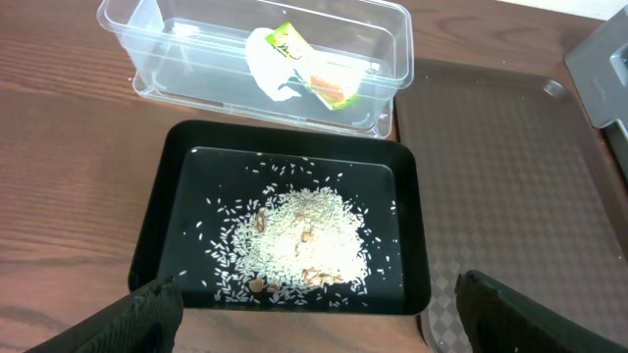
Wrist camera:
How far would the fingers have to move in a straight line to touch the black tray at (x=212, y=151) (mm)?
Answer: 304 millimeters
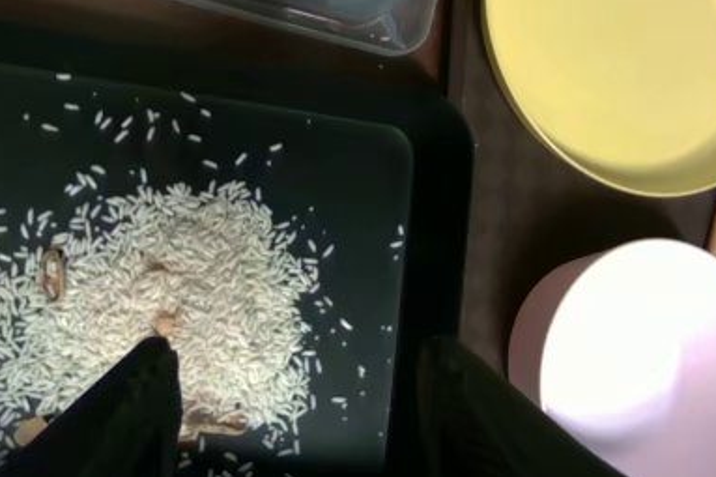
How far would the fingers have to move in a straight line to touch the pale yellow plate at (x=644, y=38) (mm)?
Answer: 315 millimeters
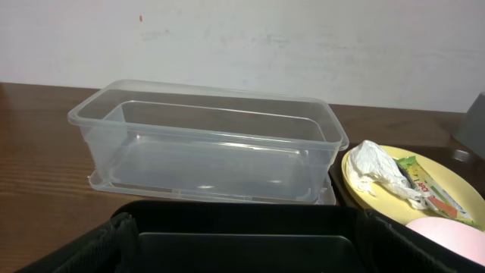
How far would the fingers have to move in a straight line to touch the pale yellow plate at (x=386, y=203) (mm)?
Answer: 313 millimeters
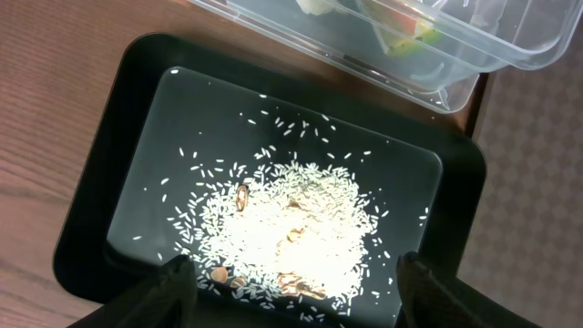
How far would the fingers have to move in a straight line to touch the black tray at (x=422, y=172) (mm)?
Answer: 194 millimeters
